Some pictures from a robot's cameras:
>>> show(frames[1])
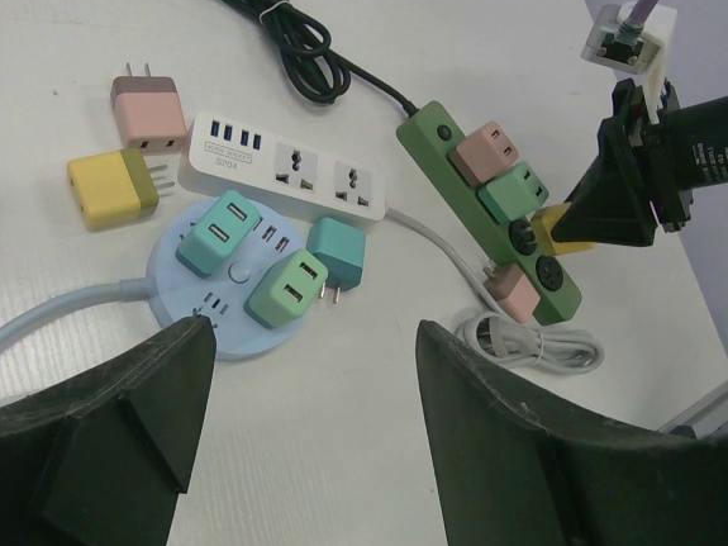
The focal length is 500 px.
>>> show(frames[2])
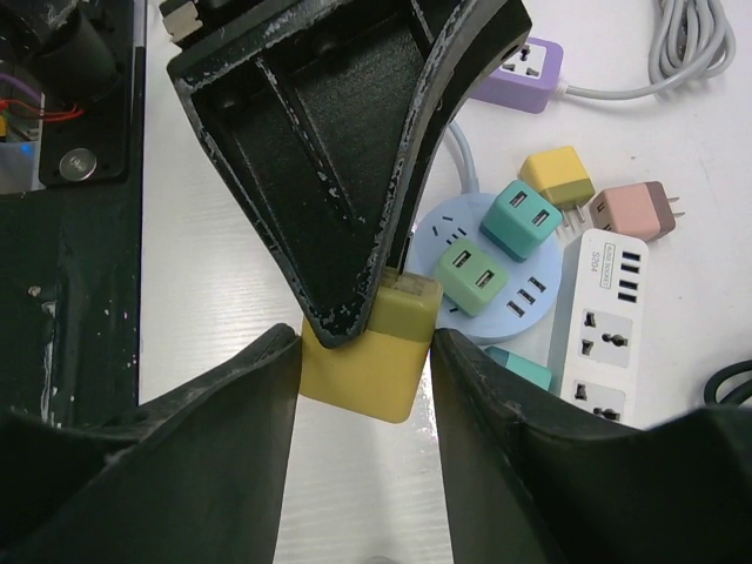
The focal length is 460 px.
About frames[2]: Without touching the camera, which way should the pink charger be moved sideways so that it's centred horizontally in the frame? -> left
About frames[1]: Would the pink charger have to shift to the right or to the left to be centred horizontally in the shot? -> right
